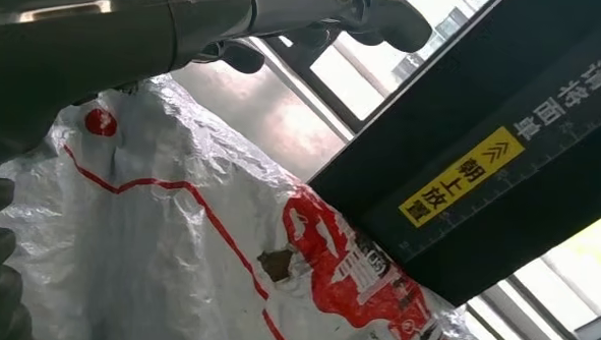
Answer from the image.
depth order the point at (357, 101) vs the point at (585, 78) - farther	point at (357, 101)
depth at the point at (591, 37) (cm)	25
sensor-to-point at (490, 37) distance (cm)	27
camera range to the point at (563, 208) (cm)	29
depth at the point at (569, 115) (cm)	27
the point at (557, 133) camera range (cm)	28
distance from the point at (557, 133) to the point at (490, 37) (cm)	8
